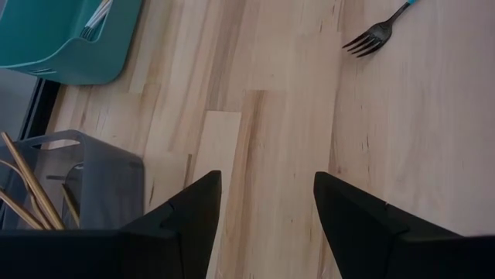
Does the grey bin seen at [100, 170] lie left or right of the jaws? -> Left, judging by the image.
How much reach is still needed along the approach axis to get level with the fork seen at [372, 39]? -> Looks like 0.161m.
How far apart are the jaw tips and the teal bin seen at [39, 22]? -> 0.414m, roughly.
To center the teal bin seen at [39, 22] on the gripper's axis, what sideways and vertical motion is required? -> It's 0.296m left and 0.093m up in the gripper's frame.
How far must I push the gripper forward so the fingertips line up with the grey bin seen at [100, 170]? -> Approximately 0.108m.
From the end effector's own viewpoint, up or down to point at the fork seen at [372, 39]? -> Up, in its own frame.
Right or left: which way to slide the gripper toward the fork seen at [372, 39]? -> That's right.
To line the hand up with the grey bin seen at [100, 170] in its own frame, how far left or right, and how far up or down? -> The sideways and vertical offset from the gripper's axis to the grey bin seen at [100, 170] is 0.146m left and 0.047m down.
